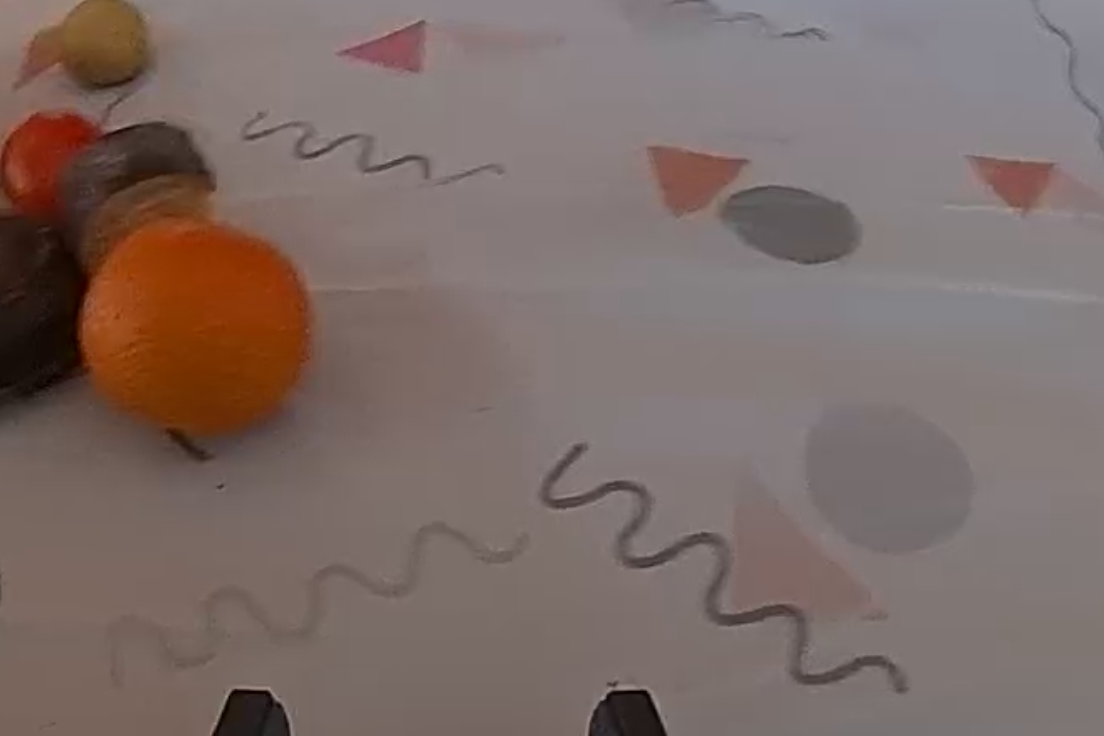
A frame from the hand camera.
* **the red fruit near (34,153) distance to camera:** 21 cm
* **required jaw opening for the round orange near (192,328):** 4 cm
* **less depth (the round orange near (192,328) vs the pale yellow fruit near (99,41)):** the round orange
